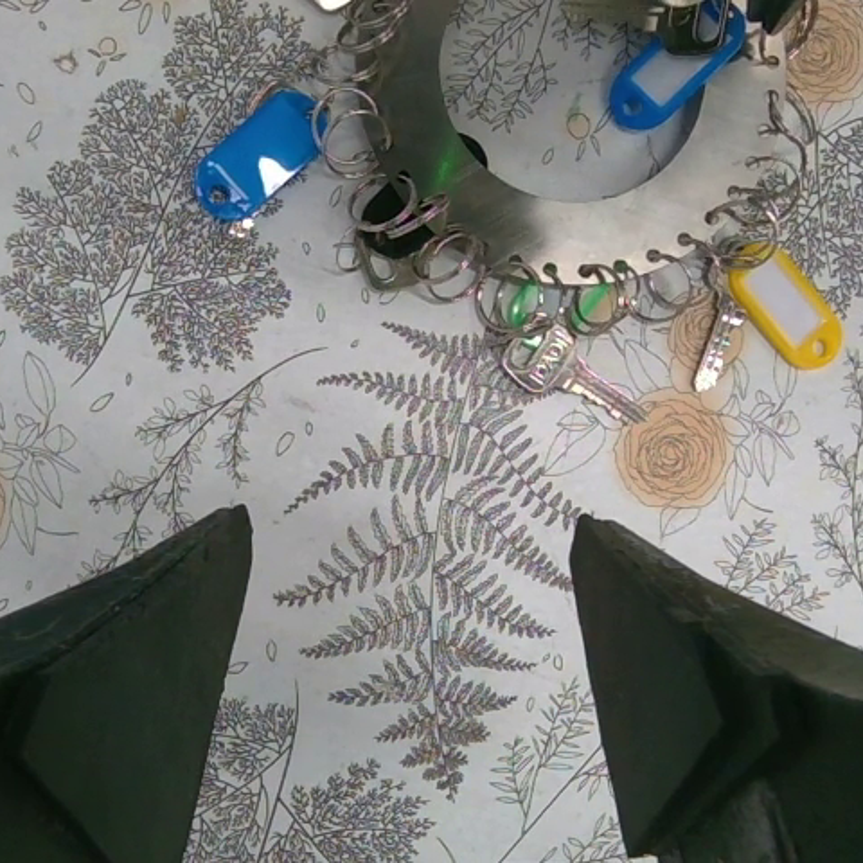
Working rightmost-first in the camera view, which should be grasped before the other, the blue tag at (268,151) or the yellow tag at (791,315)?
the yellow tag

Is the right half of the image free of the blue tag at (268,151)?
yes

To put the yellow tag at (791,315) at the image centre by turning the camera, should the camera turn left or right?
right

